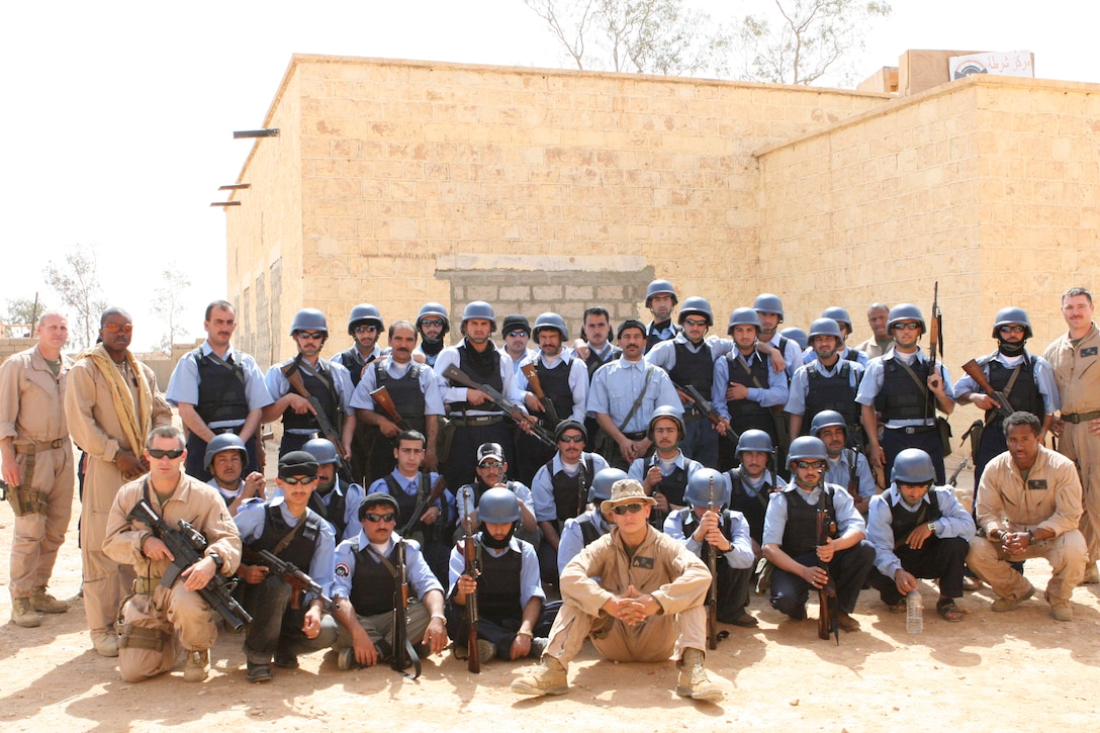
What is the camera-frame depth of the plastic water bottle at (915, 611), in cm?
563.3
